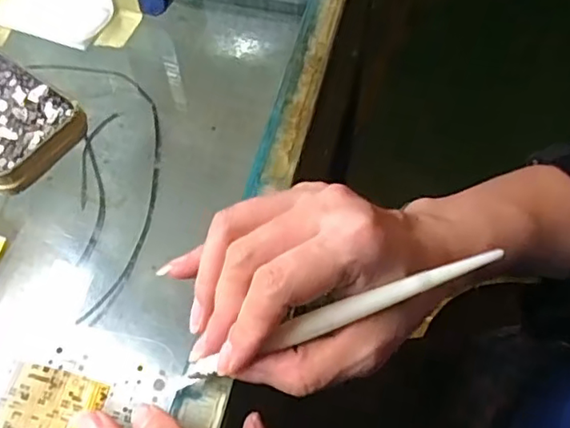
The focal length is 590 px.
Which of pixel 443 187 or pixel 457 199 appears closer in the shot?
pixel 457 199

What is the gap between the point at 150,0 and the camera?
0.355 metres

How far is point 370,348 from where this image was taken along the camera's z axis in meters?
0.246

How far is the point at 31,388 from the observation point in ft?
0.815

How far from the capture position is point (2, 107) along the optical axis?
31.7 cm

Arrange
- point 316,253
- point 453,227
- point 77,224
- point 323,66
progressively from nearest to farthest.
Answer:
1. point 316,253
2. point 453,227
3. point 323,66
4. point 77,224

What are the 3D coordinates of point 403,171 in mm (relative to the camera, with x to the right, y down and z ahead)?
(355, -129, 1771)

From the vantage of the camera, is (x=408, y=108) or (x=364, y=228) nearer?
(x=364, y=228)

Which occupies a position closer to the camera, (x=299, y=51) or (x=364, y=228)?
(x=364, y=228)

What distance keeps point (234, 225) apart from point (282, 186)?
0.067 m

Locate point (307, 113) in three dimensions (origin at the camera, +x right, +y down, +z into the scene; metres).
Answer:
(0.012, -0.057, 0.333)

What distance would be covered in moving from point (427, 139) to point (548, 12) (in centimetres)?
46.4

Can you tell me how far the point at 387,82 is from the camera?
152.5 cm

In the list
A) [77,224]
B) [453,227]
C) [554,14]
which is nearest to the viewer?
[453,227]

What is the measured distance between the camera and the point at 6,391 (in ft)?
0.810

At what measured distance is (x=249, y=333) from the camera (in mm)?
228

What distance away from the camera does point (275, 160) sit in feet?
1.041

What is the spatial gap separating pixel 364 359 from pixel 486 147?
168.0 cm

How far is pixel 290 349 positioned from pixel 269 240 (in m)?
0.046

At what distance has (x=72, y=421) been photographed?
24.4 cm

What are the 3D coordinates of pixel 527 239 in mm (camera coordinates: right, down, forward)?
(122, 13, 296)

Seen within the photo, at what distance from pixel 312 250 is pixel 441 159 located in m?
1.655

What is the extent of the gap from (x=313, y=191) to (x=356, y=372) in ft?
0.257
